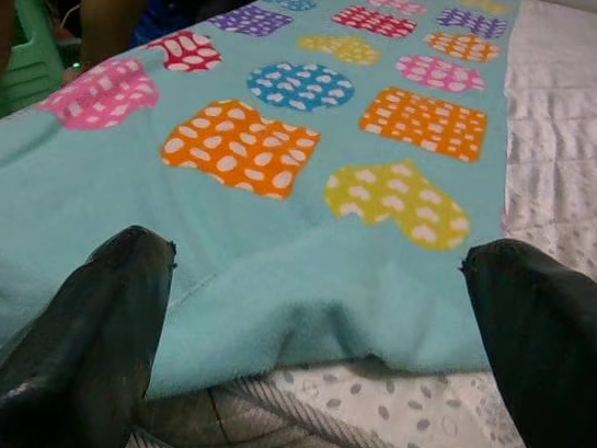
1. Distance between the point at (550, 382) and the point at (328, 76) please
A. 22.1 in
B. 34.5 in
A.
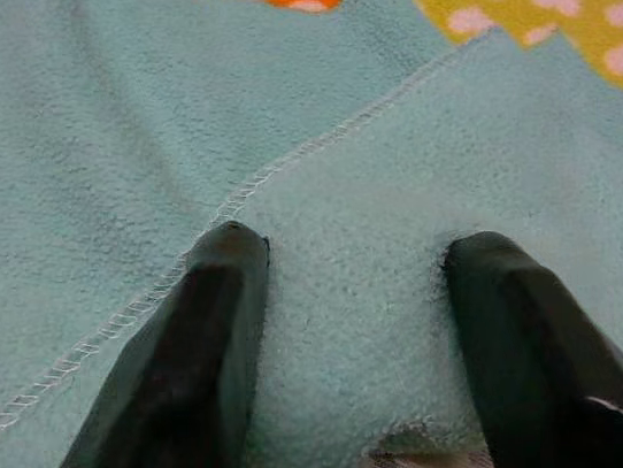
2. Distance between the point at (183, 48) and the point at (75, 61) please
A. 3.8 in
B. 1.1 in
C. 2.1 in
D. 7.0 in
B.
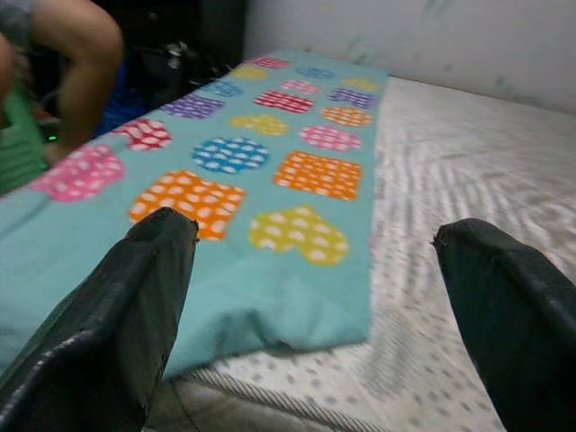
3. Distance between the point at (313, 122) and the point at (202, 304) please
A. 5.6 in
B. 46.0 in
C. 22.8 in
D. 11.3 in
C.
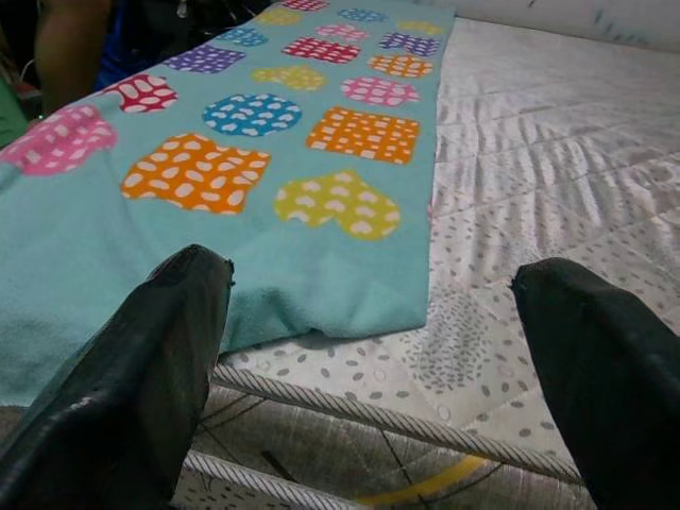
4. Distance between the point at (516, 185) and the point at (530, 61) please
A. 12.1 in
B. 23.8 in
B.
